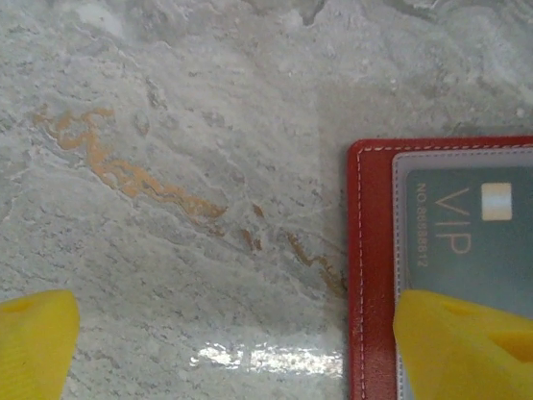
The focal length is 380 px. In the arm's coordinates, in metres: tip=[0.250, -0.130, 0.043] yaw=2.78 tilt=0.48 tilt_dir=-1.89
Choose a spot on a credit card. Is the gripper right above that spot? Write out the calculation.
Credit card: pixel (463, 202)
Spot straight below the gripper: (238, 279)
Offset right in the image ≈ 0.068 m
Offset up in the image ≈ 0.025 m
Image right, in the arm's axes = (cos(yaw), sin(yaw)) = (cos(2.78), sin(2.78)) = (-0.935, 0.354)
Image up, in the arm's axes = (-sin(yaw), cos(yaw)) = (-0.354, -0.935)
Move = offset right × image right + offset up × image up = 0.068 × (-0.935, 0.354) + 0.025 × (-0.354, -0.935) = (-0.072, 0.001) m
Goal = tip + move = (0.250, -0.130) + (-0.072, 0.001) = (0.178, -0.129) m
Distance to move = √((-0.072)² + 0.001²) = 0.072 m
Lined up (within 0.02 m)? 0.072 ≥ 0.02, so no
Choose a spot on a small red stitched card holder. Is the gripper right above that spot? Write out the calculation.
Small red stitched card holder: pixel (374, 380)
Spot straight below the gripper: (238, 279)
Offset right in the image ≈ 0.043 m
Offset up in the image ≈ -0.032 m
Image right, in the arm's axes = (cos(yaw), sin(yaw)) = (cos(2.78), sin(2.78)) = (-0.935, 0.354)
Image up, in the arm's axes = (-sin(yaw), cos(yaw)) = (-0.354, -0.935)
Move = offset right × image right + offset up × image up = 0.043 × (-0.935, 0.354) + (-0.032) × (-0.354, -0.935) = (-0.029, 0.045) m
Goal = tip + move = (0.250, -0.130) + (-0.029, 0.045) = (0.221, -0.085) m
Distance to move = √((-0.029)² + 0.045²) = 0.054 m
Lined up (within 0.02 m)? 0.054 ≥ 0.02, so no
